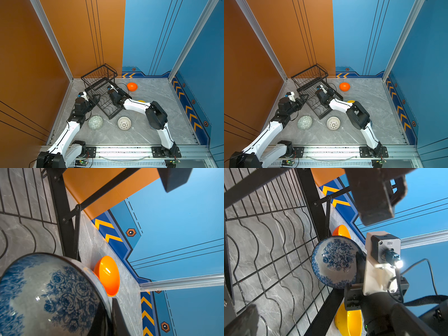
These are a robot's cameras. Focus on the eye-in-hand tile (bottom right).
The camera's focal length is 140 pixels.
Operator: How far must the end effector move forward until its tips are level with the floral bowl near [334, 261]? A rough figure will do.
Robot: 22 cm.
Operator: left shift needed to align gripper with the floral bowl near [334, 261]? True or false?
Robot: False.
